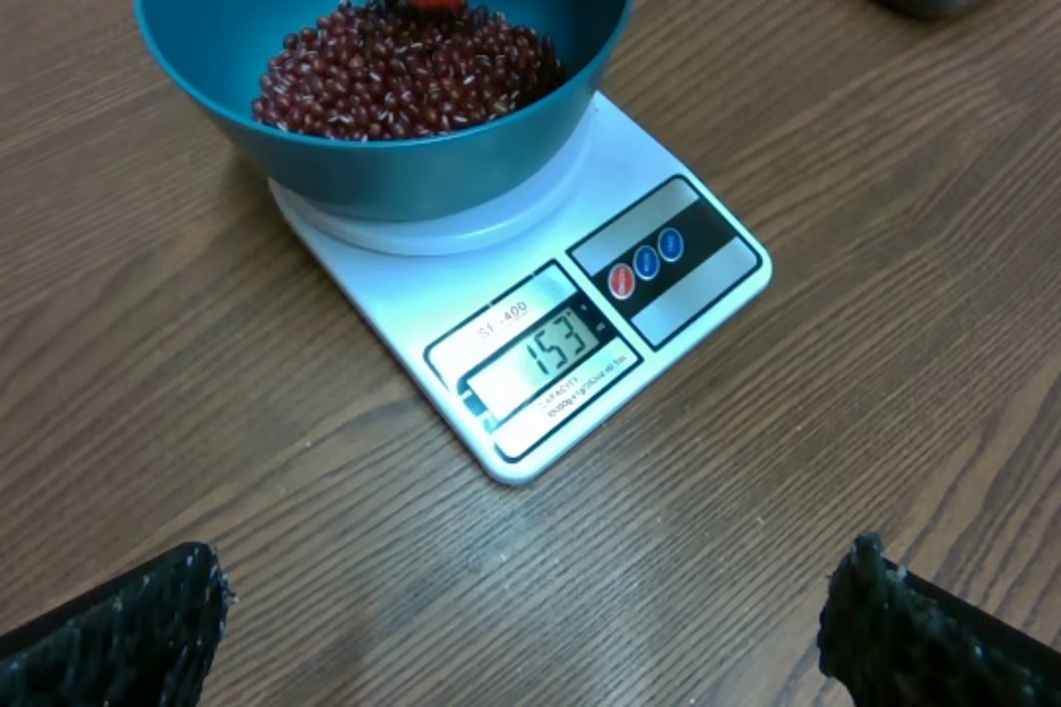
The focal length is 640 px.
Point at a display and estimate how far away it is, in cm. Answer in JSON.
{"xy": [558, 342], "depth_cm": 24.9}
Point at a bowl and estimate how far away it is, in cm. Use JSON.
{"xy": [401, 179], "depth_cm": 19.8}
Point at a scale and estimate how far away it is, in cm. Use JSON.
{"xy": [537, 301], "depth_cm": 25.4}
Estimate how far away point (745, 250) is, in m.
0.27
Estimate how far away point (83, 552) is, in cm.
22.8
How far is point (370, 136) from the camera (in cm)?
23.6
